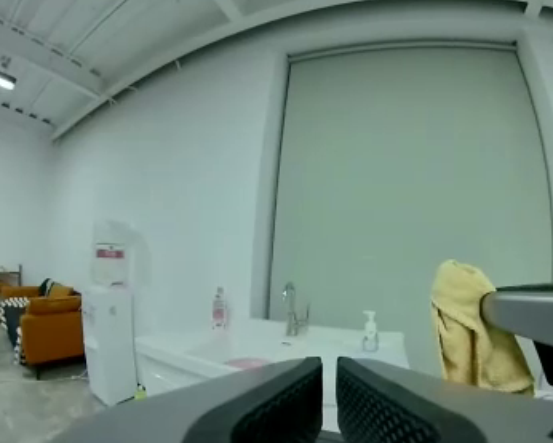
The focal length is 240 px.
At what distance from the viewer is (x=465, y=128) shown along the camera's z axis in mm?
977

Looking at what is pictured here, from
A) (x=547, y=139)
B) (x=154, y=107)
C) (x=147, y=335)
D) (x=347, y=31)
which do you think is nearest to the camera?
(x=547, y=139)

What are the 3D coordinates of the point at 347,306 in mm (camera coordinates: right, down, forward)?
(346, 427, 1128)

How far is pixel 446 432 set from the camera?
0.04m

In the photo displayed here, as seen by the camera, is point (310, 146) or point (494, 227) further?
point (310, 146)

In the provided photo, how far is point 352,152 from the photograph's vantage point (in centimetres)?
125.2

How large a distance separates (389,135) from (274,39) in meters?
1.04

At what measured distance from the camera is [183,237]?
4.988ft

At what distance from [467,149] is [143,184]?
2.17 m

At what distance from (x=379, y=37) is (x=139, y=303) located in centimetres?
239.8

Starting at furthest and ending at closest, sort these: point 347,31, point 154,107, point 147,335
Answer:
point 154,107, point 147,335, point 347,31

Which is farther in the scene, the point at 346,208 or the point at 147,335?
the point at 147,335

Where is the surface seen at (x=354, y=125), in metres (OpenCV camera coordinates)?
(0.420, -0.551, 1.274)

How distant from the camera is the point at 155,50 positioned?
1862mm

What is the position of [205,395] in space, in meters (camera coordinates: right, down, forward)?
(-0.026, 0.058, 0.071)

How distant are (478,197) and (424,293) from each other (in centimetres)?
54.7

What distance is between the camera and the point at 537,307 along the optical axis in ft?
0.30

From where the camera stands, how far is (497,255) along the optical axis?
82.3 centimetres

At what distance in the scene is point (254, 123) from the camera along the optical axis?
1.40 metres

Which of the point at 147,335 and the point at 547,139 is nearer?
the point at 547,139

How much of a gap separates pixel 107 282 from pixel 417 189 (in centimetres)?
203.8

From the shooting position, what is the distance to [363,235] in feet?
3.78

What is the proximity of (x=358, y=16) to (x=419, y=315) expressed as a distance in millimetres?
1751
